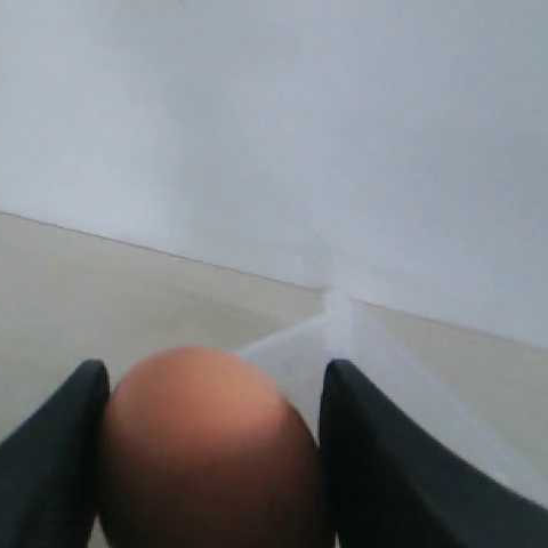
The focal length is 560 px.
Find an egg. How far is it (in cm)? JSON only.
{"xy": [210, 462], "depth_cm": 9.3}
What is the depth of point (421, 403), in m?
0.468
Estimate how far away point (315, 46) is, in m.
0.424
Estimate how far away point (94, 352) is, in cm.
53.2
